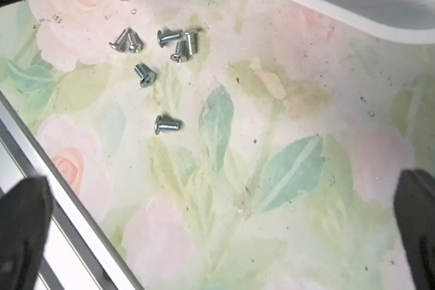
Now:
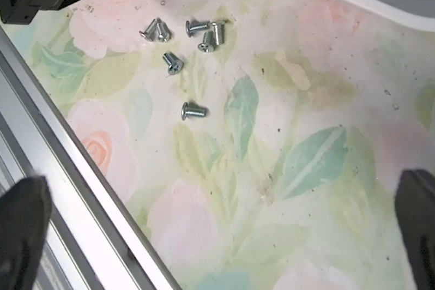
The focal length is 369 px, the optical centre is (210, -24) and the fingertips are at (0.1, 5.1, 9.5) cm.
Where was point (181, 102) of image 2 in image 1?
[154, 115]
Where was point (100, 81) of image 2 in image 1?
[70, 96]
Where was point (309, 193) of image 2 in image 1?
[286, 205]
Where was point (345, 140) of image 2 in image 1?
[322, 150]
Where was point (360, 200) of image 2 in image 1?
[337, 210]
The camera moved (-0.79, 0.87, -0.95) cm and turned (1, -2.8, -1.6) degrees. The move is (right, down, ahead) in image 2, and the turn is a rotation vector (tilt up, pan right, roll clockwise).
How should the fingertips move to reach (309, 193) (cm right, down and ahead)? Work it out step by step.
In image 1: (286, 205)
Lens distortion: small
With the camera's turn undone = (286, 205) rotated by (-1, 2.8, 1.6) degrees = (299, 219)
Shift in y = 219 - 193 = 26 px
Pixels from centre = 219 - (-24) = 243 px
Depth = (focal length * move down - pixels from centre * move ahead) / shift = (369 * 0.87 - 243 * (-0.95)) / 26 = (321.03 - (-230.85)) / 26 = 551.88 / 26 = 21.2 cm
Right of the camera ≈ 5.7 cm
Down from the camera ≈ 11.6 cm
Offset = (right, down, depth) - fingertips = (5.7, 11.6, 21.2) - (0.1, 5.1, 9.5) = (5.6, 6.5, 11.7) cm
Between the fingers? no
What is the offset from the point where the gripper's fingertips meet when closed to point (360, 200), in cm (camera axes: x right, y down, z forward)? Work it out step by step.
In image 1: (337, 210)
Lens distortion: small
With the camera's turn undone = (337, 210) rotated by (-1, 2.8, 1.6) degrees = (352, 227)
Shift in y = 227 - 200 = 27 px
Pixels from centre = 227 - (-24) = 251 px
Depth = (focal length * move down - pixels from centre * move ahead) / shift = (369 * 0.87 - 251 * (-0.95)) / 27 = (321.03 - (-238.45)) / 27 = 559.48 / 27 = 20.7 cm
Right of the camera ≈ 8.4 cm
Down from the camera ≈ 11.7 cm
Offset = (right, down, depth) - fingertips = (8.4, 11.7, 20.7) - (0.1, 5.1, 9.5) = (8.3, 6.6, 11.2) cm
Between the fingers? no
